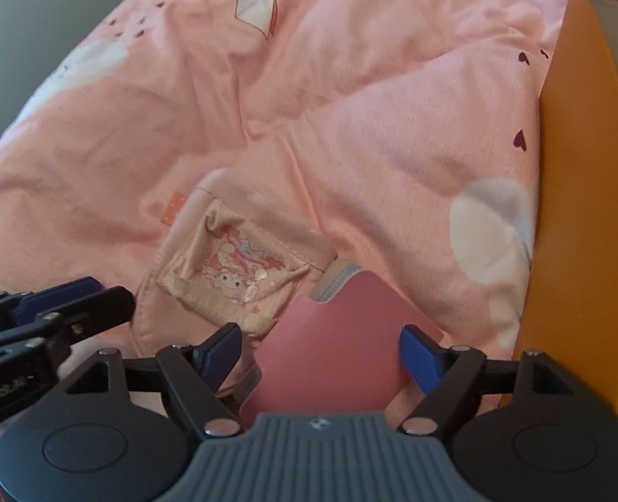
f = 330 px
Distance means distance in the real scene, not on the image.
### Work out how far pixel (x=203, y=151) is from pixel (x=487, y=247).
214 millimetres

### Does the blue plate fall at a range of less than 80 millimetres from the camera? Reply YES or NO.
not visible

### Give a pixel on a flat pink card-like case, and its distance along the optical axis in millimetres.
(x=337, y=339), 130 millimetres

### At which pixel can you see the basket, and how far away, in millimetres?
not in the image

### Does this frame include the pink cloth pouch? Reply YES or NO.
YES

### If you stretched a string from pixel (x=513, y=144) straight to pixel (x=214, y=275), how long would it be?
193 millimetres

